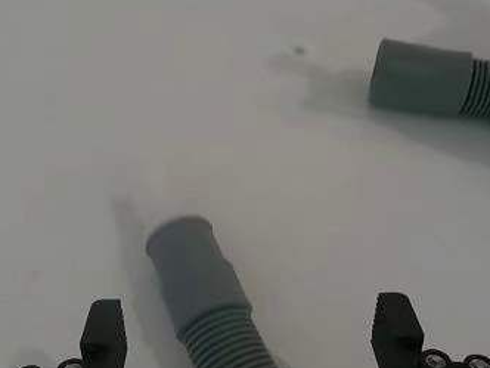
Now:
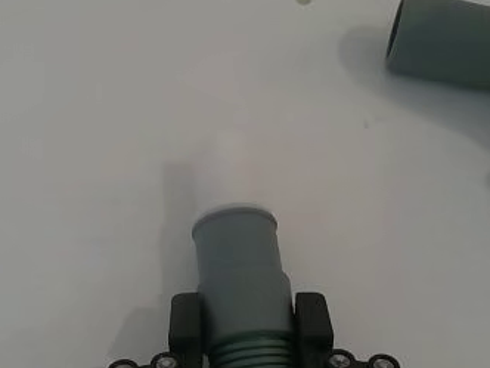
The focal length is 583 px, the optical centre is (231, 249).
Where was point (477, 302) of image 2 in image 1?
[446, 284]
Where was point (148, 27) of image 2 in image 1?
[174, 75]
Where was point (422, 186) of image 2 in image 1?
[399, 195]
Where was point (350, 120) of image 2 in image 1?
[338, 144]
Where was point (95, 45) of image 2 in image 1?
[132, 89]
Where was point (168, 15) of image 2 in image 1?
[190, 65]
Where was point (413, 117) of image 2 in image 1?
[391, 141]
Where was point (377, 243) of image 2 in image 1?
[362, 238]
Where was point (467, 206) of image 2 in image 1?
[436, 210]
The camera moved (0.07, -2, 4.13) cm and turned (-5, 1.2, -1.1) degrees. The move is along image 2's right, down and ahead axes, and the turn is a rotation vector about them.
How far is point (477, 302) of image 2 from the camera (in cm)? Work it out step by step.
Match in image 1: (446, 284)
Lens distortion: small
With the camera's turn undone = (446, 284) rotated by (5, -1.2, 1.1) degrees = (432, 237)
Disparity in y = 237 - 302 = -65 px
Pixels from centre = 237 - 249 = -12 px
Depth = (focal length * move down - pixels from centre * move ahead) / disparity = (583 * (-2) - (-12) * 4.13) / (-65) = (-1166 - (-49.56)) / (-65) = -1116.44 / (-65) = 17.2 cm
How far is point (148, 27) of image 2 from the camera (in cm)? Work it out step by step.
Match in image 1: (174, 75)
Lens distortion: small
With the camera's turn undone = (174, 75) rotated by (5, -1.2, 1.1) degrees = (164, 16)
Disparity in x = 164 - 148 = 16 px
Pixels from centre = 164 - 231 = -67 px
Depth = (focal length * move right - pixels from centre * move ahead) / disparity = (583 * 0.07 - (-67) * 4.13) / 16 = (40.81 - (-276.71)) / 16 = 317.52 / 16 = 19.8 cm
